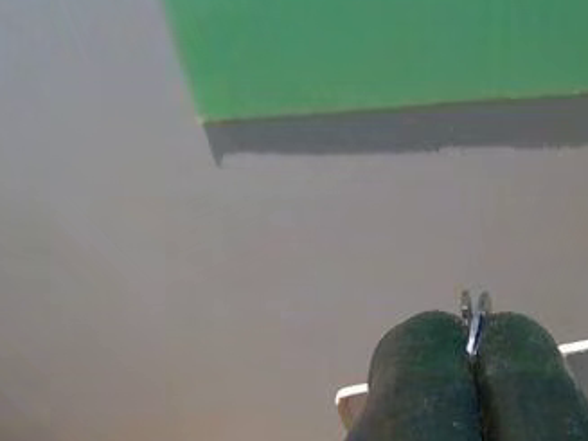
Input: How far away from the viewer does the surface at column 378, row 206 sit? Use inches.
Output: ~20.8 inches
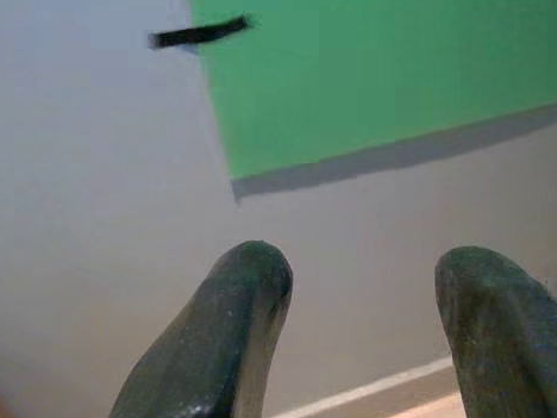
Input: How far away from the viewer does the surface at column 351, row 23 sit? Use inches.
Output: ~20.1 inches
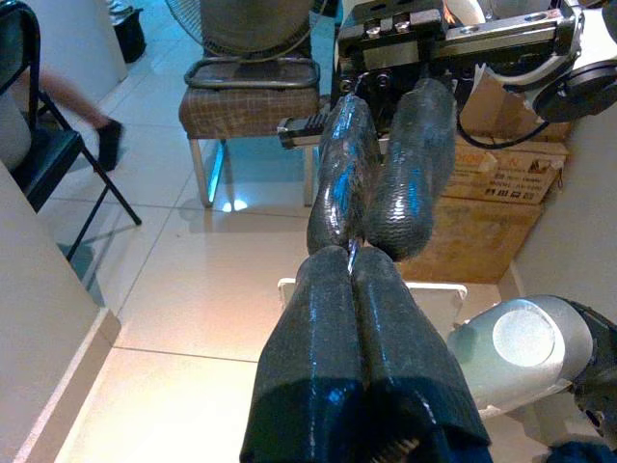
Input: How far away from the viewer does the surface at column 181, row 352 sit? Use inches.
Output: ~37.0 inches
